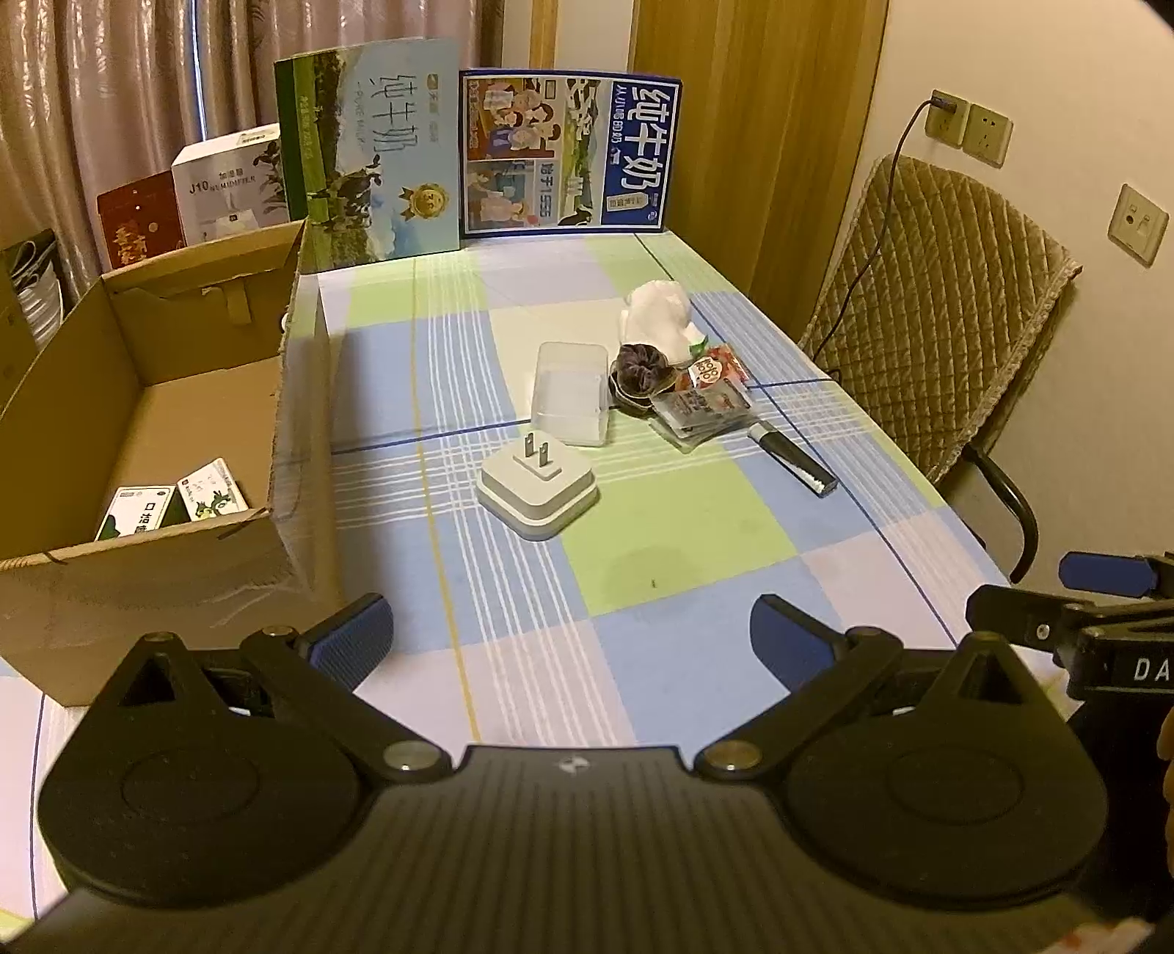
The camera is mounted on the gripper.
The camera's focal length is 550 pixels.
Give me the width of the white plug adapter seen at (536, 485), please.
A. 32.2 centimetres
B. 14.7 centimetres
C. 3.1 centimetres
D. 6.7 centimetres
D.
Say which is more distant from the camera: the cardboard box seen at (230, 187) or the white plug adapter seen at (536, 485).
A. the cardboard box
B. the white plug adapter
A.
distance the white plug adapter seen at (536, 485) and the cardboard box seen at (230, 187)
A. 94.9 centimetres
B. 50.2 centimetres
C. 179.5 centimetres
B.
